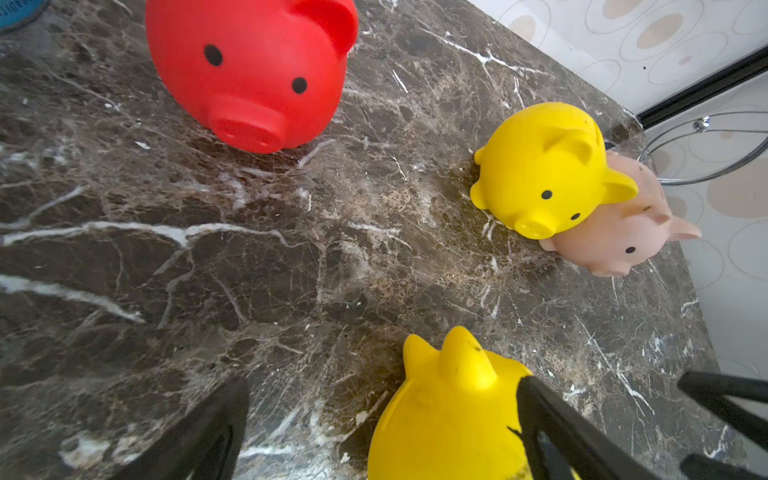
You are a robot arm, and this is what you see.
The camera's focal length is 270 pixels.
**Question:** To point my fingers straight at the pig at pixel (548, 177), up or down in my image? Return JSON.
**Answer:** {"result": "up"}

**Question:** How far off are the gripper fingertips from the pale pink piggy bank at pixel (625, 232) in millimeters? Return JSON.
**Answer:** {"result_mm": 280}

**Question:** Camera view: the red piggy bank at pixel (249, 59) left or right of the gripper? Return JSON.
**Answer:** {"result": "left"}

